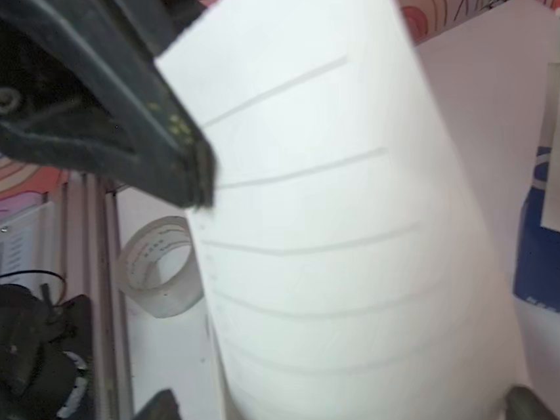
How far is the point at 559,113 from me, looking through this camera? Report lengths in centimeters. Estimated at 26.4 cm.
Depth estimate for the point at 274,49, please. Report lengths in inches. Its depth is about 2.5 in.
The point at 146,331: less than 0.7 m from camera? Yes.
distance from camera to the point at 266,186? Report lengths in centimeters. I'd say 7.7 cm.
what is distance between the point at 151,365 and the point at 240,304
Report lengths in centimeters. About 44.6 cm apart.
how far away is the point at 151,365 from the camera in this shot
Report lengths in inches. Maybe 19.9 in.
